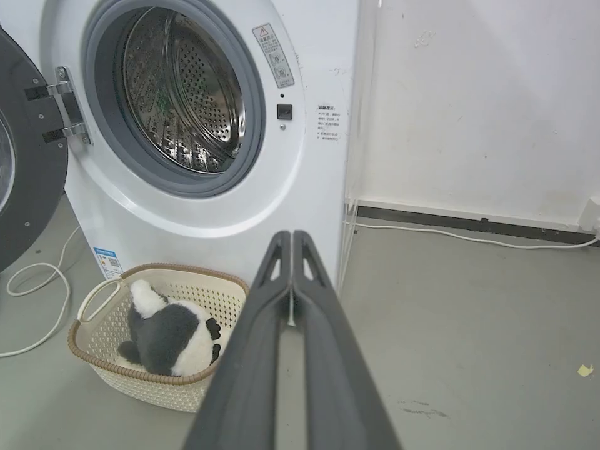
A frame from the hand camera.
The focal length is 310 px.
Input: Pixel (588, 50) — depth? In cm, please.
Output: 69.9
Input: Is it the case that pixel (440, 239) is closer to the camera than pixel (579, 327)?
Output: No.
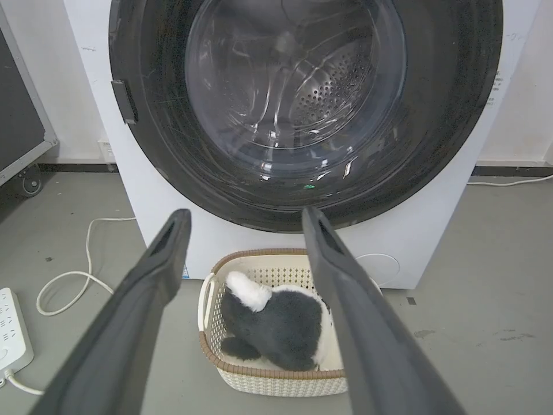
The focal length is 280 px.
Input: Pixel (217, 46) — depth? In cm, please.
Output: 39.0
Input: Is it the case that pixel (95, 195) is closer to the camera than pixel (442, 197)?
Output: No.
